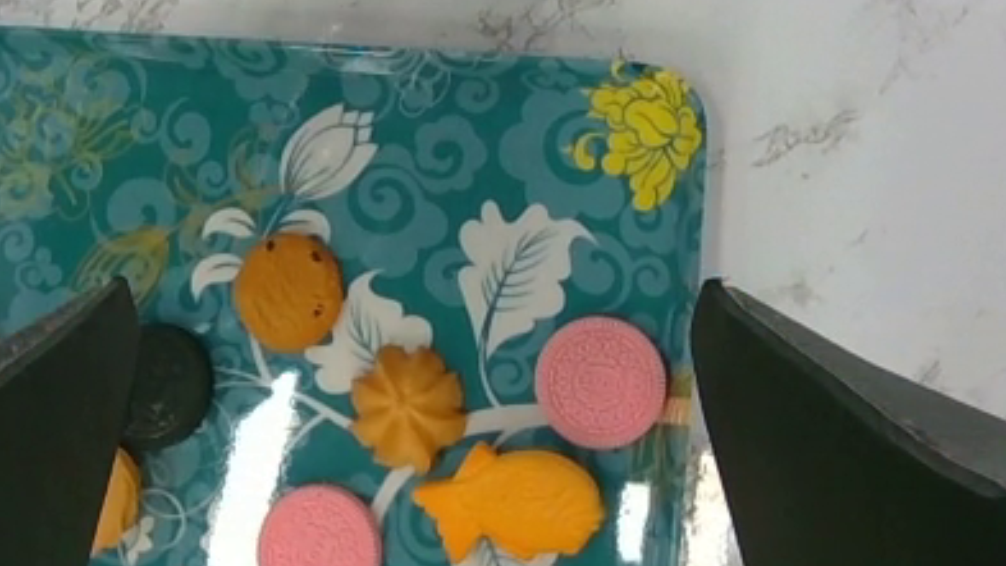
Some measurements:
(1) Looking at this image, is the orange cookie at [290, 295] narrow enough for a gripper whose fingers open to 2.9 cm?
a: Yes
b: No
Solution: b
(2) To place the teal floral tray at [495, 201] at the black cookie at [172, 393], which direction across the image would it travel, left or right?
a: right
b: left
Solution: b
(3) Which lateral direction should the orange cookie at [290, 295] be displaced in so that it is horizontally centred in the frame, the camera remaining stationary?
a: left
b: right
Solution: b
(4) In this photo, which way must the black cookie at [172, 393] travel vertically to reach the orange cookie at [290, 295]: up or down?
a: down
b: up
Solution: b
